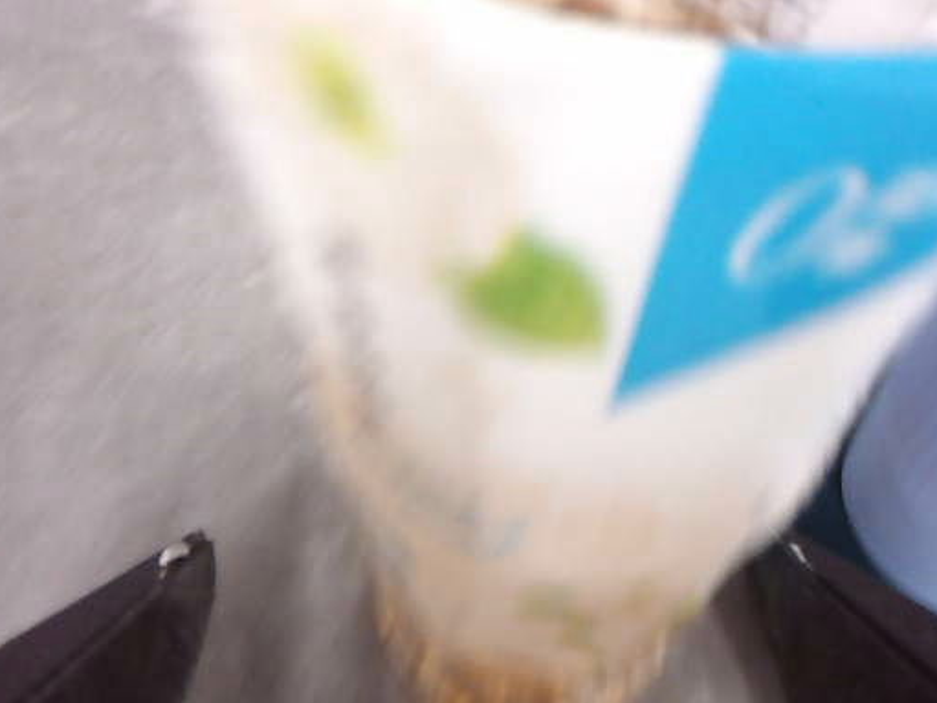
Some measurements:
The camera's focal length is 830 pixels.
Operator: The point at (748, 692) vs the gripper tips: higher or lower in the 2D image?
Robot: lower
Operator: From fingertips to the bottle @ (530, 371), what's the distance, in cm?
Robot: 6.0
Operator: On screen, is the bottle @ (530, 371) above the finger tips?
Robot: yes
